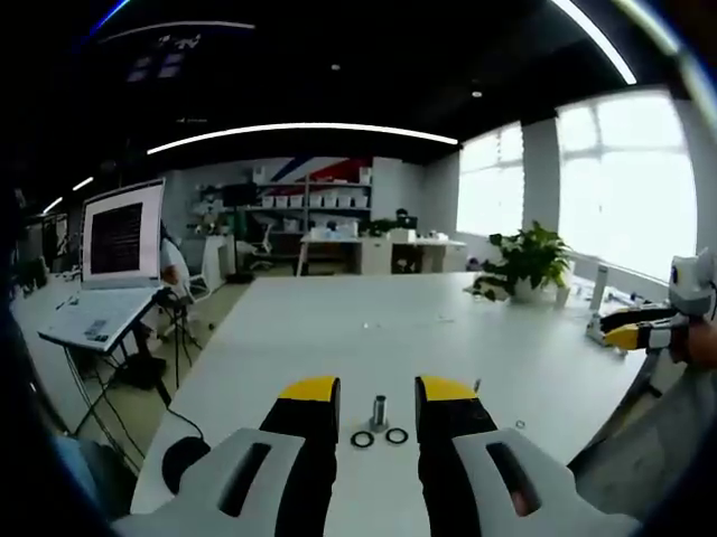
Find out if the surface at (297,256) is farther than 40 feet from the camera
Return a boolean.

false

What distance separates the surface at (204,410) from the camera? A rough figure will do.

approx. 1 foot

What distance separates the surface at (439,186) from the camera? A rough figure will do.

approx. 17 feet

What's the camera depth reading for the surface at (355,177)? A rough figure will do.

approx. 18 feet

